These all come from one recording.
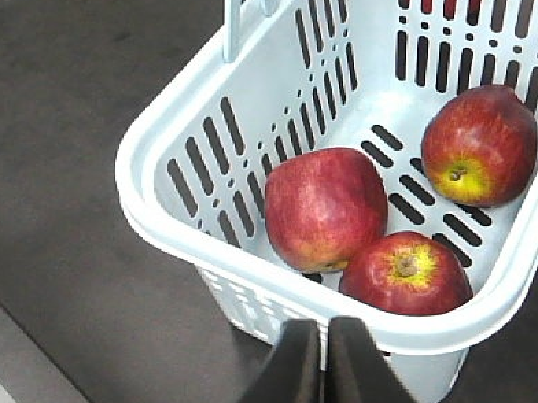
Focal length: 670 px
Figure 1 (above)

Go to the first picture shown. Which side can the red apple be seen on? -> Right
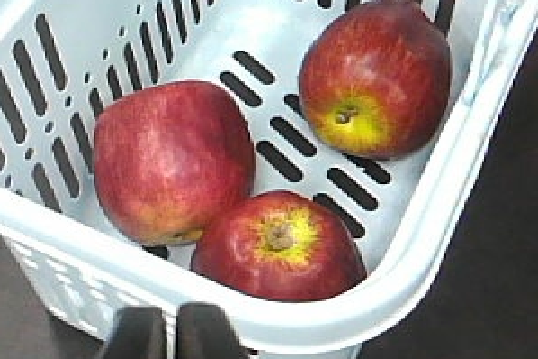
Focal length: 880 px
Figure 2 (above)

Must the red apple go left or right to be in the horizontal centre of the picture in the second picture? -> Left
